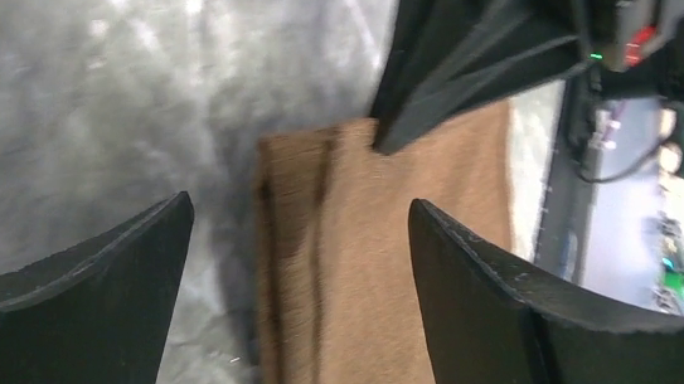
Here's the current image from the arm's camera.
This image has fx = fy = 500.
Prompt: My fingers vs the brown cloth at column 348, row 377: how far apart, left to right?
Response: right: 2.0 cm

